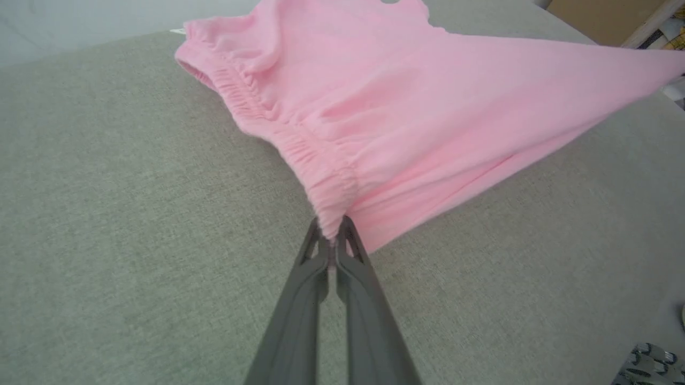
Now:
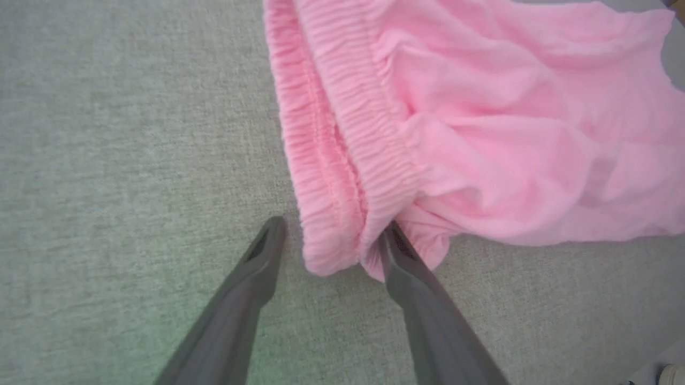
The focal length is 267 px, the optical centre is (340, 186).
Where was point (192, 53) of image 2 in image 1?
[189, 253]
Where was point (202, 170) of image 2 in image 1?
[225, 349]
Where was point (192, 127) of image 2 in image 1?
[207, 317]
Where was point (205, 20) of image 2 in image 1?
[189, 218]
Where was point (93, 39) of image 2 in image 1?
[108, 268]
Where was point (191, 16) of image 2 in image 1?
[177, 219]
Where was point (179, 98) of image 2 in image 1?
[190, 296]
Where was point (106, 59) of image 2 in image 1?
[125, 283]
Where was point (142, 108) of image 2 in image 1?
[165, 316]
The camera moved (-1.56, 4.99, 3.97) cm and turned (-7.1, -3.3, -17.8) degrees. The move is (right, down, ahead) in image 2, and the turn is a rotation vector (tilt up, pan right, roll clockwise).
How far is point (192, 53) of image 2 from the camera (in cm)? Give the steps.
In image 1: (189, 253)
Lens distortion: small
Without the rotation = (189, 253) rotated by (7.1, 3.3, 17.8) degrees = (203, 173)
Parallax in y = 173 - 53 = 120 px
Pixels from centre = 173 - 186 = -13 px
Depth = (focal length · move down - pixels from centre · move ahead) / parallax = (267 · 4.99 - (-13) · 3.97) / 120 = (1332.33 - (-51.61)) / 120 = 1383.94 / 120 = 11.5 cm
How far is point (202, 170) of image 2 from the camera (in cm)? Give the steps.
In image 1: (225, 349)
Lens distortion: small
Without the rotation = (225, 349) rotated by (7.1, 3.3, 17.8) degrees = (213, 267)
Parallax in y = 267 - 170 = 97 px
Pixels from centre = 267 - 186 = 81 px
Depth = (focal length · move down - pixels from centre · move ahead) / parallax = (267 · 4.99 - 81 · 3.97) / 97 = (1332.33 - 321.57) / 97 = 1010.76 / 97 = 10.4 cm
